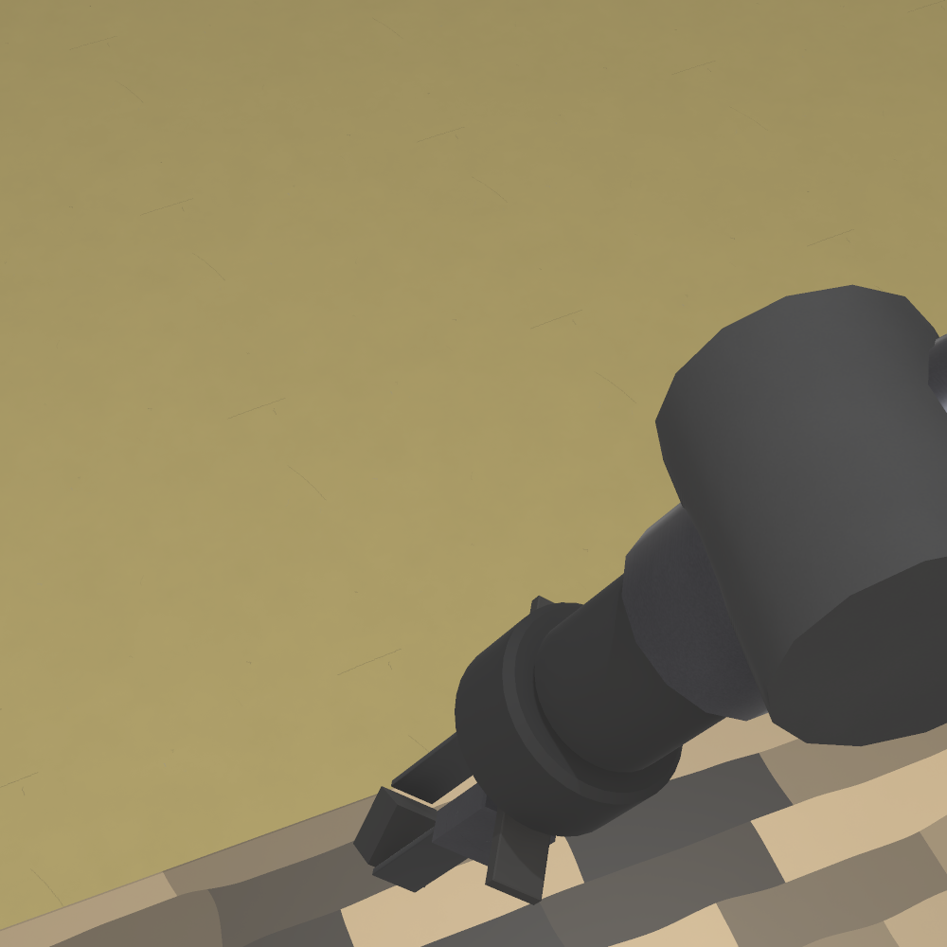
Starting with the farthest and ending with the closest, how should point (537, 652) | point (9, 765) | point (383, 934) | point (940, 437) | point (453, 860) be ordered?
point (9, 765)
point (383, 934)
point (453, 860)
point (537, 652)
point (940, 437)

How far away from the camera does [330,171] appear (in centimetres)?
234.3

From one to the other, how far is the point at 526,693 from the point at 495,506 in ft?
4.537

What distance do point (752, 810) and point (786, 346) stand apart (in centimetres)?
48.4

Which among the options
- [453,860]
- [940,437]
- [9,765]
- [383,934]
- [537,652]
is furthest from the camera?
[9,765]

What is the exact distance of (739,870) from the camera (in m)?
0.894

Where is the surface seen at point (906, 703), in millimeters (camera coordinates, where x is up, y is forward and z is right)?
(-66, 491, 124)

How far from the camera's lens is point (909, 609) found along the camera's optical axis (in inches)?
17.79

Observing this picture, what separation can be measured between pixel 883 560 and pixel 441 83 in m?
2.114

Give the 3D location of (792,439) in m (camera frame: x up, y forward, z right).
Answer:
(0.009, 0.471, 0.088)

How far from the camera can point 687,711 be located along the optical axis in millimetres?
544

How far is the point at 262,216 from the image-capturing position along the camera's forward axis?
2285 mm

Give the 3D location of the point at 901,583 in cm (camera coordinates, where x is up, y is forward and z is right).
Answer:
(-2.8, 44.1, 11.0)

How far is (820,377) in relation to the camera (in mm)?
478

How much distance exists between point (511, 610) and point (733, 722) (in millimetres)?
923

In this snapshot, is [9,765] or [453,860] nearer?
[453,860]

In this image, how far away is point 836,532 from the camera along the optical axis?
0.451m

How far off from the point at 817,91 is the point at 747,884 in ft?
5.815

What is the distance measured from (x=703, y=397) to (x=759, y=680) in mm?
84

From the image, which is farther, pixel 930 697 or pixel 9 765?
pixel 9 765

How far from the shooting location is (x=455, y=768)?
689mm

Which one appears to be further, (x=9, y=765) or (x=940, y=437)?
(x=9, y=765)

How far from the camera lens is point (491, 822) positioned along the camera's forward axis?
2.005ft
